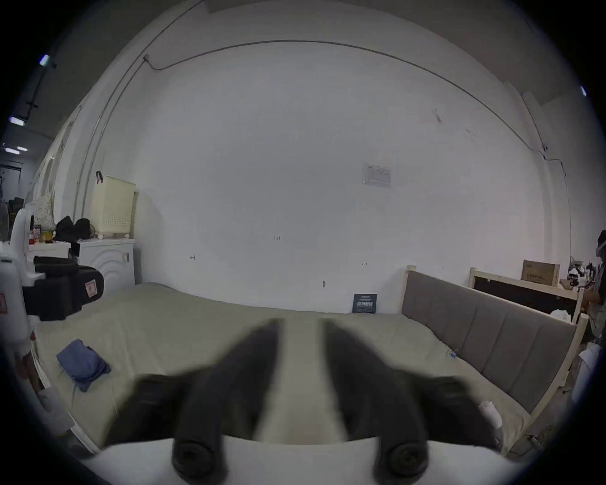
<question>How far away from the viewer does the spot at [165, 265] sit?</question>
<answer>117.7 cm</answer>
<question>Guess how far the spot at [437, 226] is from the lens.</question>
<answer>116.1 cm</answer>
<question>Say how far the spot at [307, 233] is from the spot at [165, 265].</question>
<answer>118.0 cm</answer>
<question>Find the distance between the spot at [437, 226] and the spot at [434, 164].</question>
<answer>53.0 cm</answer>
